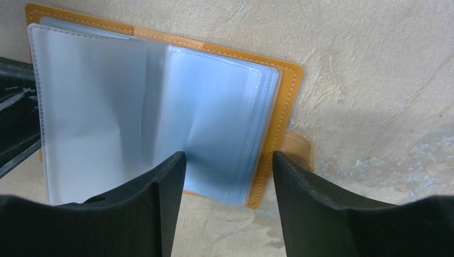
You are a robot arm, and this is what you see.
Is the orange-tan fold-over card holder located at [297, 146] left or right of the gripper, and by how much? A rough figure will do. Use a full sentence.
The sideways correction needed to align the end effector with the orange-tan fold-over card holder located at [297, 146] is 5 cm right.
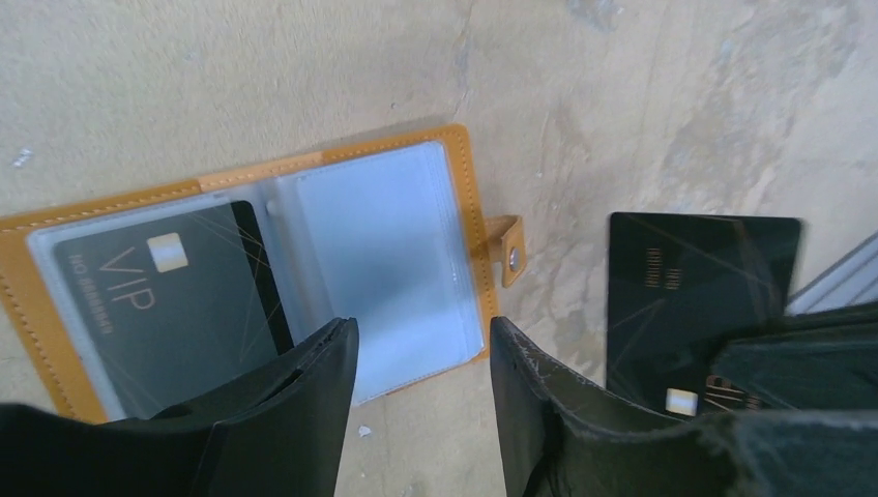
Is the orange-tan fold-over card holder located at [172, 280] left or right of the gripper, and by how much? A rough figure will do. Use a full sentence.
The sideways correction needed to align the end effector with the orange-tan fold-over card holder located at [172, 280] is 8 cm left.
